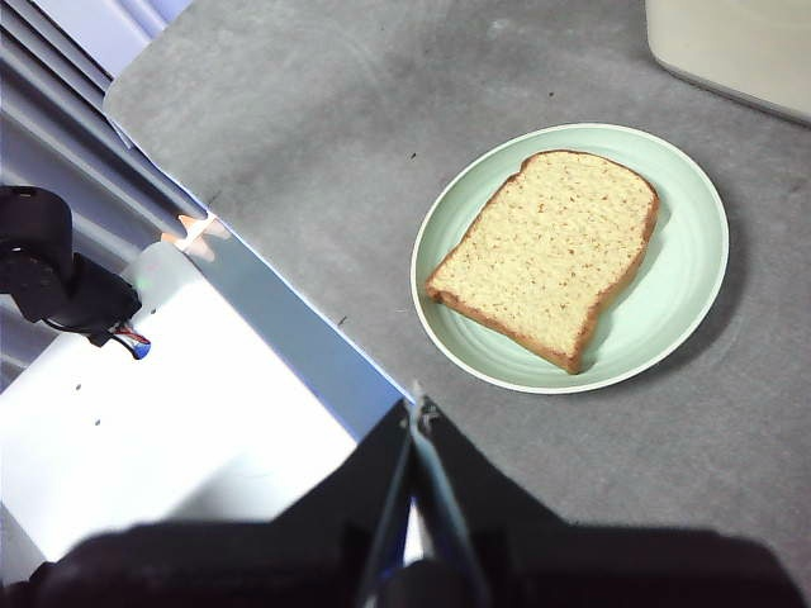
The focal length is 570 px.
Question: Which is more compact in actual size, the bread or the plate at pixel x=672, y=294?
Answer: The bread.

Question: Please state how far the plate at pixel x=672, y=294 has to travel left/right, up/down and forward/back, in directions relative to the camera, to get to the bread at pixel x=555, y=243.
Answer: 65 millimeters to the left, 33 millimeters up, 23 millimeters forward.

